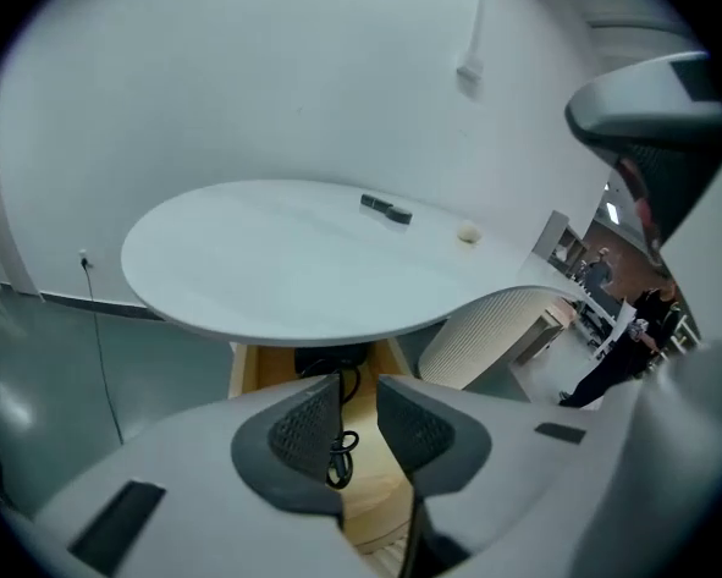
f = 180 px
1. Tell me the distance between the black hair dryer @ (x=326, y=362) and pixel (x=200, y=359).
81.8 cm
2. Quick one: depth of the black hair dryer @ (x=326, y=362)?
26.4 cm
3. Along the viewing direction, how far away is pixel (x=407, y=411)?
8.0 cm
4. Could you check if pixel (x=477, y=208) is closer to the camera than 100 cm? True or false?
True
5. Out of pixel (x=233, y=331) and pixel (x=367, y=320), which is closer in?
Pixel (x=233, y=331)
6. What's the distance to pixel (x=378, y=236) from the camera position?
24.1 cm
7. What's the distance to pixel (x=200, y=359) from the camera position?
66.0 cm
